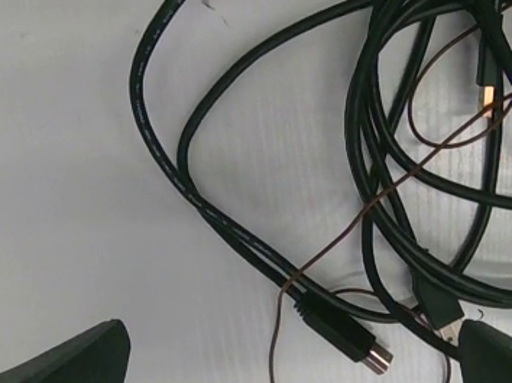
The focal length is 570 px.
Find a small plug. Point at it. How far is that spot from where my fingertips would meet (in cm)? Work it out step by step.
Where the fingertips would meet: at (275, 338), depth ≈ 14.9 cm
Small plug: at (330, 323), depth ≈ 26.6 cm
Forward = object depth − fingertip depth = 26.6 − 14.9 = 11.7 cm
Right of the fingertips ≈ 2.5 cm
Down from the fingertips ≈ 0.6 cm
Distance = √(forward² + right² + down²) = √(11.7² + 2.5² + 0.6²) = 12.0 cm
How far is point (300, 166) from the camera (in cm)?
25.7
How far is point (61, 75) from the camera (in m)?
0.255
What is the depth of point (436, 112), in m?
0.247
